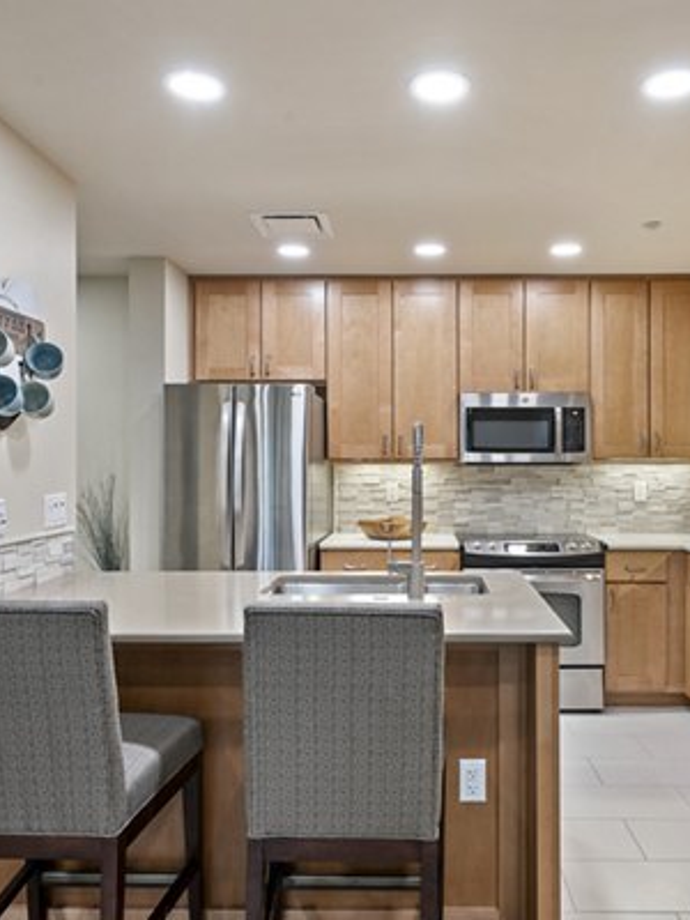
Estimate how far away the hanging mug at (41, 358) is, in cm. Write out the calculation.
Opposite edges: (23, 359), (64, 359)
Actual span ≈ 13.3 cm
Span in pixels = 64 − 23 = 41 px
Focal length ≈ 830 px
Distance = focal length × actual span / span in pixels = 830 × 13.3 / 41 = 269.2 cm
